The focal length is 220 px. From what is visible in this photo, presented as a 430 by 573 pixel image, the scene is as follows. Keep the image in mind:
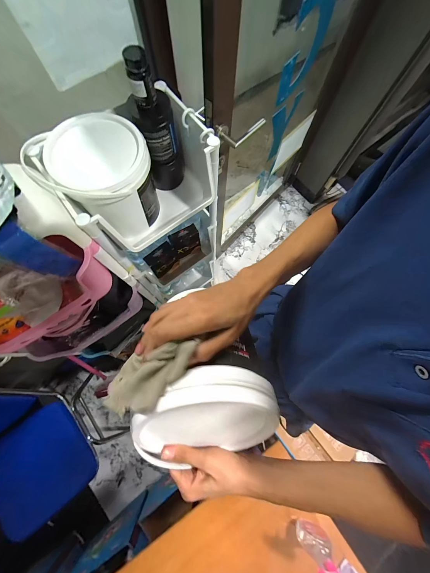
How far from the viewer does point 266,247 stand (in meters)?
1.90

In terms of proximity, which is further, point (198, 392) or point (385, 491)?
point (385, 491)

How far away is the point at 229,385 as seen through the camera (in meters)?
0.24

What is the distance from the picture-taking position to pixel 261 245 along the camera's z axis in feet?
6.24

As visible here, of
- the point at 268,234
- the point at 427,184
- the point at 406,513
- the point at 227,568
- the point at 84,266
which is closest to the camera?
the point at 427,184

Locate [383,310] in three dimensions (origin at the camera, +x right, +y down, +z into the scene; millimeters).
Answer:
(178, 26, 228)

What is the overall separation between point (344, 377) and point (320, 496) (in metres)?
0.19

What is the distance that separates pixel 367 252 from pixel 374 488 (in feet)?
1.10

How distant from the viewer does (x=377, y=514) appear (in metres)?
0.28

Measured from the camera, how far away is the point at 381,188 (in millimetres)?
233

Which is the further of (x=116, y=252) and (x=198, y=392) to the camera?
(x=116, y=252)

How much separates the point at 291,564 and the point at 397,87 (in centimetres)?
202.3

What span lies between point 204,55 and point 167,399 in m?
0.72

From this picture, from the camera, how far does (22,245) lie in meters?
0.36

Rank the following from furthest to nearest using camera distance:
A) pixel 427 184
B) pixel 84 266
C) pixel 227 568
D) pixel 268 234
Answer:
pixel 268 234, pixel 227 568, pixel 84 266, pixel 427 184

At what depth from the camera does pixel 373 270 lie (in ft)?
0.80

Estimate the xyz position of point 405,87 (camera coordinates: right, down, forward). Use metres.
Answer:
(1.008, -1.056, 1.160)

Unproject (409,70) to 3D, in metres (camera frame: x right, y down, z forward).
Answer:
(0.934, -1.040, 1.054)

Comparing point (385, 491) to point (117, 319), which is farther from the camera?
point (117, 319)

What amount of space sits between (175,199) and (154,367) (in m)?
0.55

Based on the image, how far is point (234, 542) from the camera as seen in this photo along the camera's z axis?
674mm

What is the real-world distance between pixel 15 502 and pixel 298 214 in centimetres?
253.4

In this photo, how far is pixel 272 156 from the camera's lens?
4.484ft
